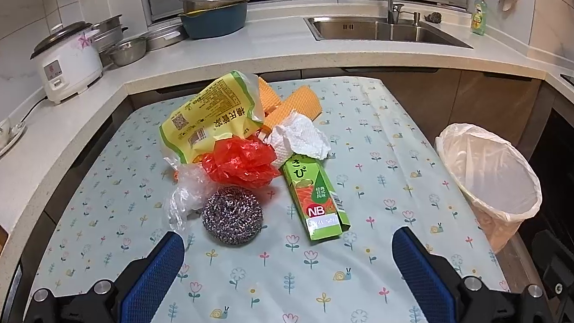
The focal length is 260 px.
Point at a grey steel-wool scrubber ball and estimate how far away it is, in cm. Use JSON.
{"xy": [233, 213], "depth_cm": 28.6}
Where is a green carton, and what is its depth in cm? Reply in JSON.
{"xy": [323, 215], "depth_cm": 29.2}
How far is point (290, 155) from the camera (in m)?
0.36
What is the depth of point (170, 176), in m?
0.40
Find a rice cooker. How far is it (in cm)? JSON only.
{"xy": [79, 71], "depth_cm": 60.1}
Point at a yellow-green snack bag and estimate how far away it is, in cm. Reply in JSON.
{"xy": [225, 109], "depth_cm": 35.3}
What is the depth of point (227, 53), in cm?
67.8
